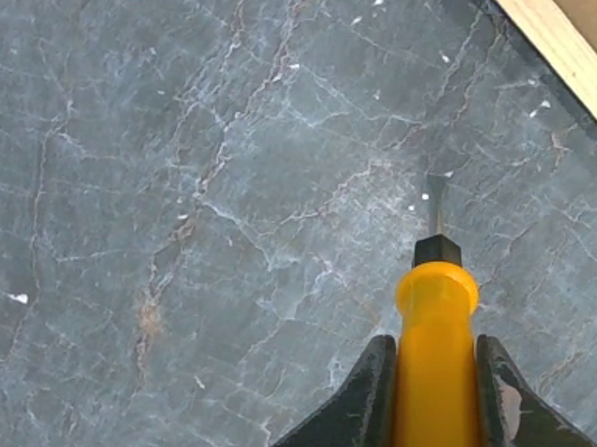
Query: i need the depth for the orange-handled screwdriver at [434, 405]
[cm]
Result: around 11 cm
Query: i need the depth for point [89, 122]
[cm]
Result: around 30 cm
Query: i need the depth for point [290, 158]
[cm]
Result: around 28 cm
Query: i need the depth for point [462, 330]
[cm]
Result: around 13 cm
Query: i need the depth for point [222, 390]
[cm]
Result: around 32 cm
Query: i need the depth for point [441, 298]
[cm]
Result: around 14 cm
